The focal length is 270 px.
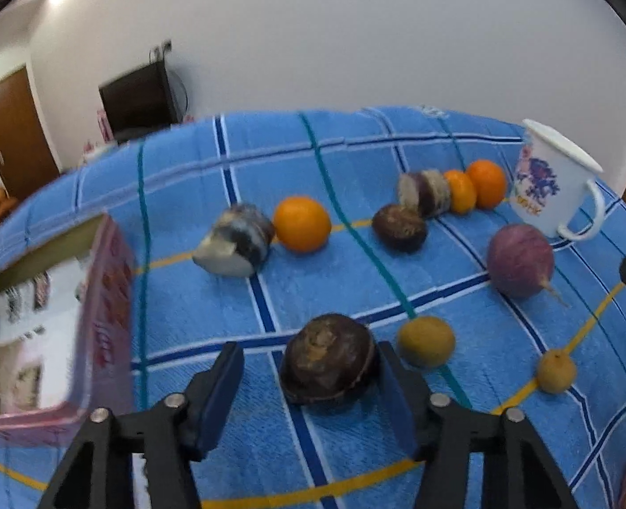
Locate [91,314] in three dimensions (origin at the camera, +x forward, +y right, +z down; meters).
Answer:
(0.099, -0.111, 0.027)

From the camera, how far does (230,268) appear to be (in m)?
0.155

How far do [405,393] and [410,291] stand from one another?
0.090 meters

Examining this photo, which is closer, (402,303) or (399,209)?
(402,303)

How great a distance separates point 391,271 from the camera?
170mm

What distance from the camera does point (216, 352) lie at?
129 millimetres

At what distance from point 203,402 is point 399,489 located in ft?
0.292

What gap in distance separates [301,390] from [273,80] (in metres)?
1.369

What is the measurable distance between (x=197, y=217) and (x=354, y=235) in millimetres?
124

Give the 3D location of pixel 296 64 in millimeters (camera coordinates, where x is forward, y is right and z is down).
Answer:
(1017, -69, -876)

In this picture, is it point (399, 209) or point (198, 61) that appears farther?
point (198, 61)

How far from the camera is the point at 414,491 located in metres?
0.076

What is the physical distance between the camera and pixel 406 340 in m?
0.120

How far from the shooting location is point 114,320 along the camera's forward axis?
12.2 cm

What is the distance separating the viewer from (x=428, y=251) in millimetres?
184

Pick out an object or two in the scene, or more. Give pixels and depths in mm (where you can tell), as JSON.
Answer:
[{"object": "blue checked cloth", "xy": [270, 463], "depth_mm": 88}, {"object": "purple round fruit", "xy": [519, 258], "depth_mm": 130}, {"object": "open pink box", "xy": [48, 312]}, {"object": "dark brown round fruit", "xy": [330, 361], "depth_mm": 100}]

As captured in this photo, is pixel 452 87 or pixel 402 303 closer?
pixel 402 303

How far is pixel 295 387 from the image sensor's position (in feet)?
0.328
